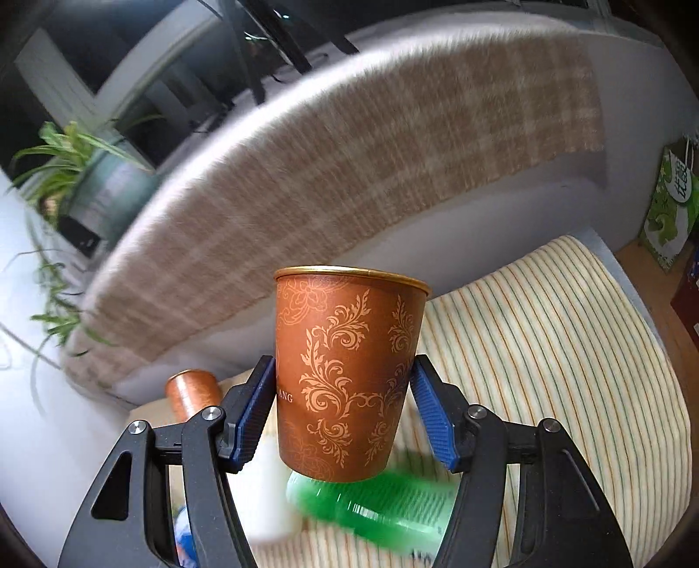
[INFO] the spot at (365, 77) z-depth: 125 mm.
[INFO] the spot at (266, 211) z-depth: 185 mm.
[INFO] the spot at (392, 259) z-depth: 247 mm.
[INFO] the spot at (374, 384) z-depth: 88 mm.
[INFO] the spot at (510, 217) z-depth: 226 mm.
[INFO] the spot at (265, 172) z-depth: 162 mm.
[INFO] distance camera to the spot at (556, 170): 188 mm.
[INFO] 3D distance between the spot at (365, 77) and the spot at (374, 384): 165 mm.
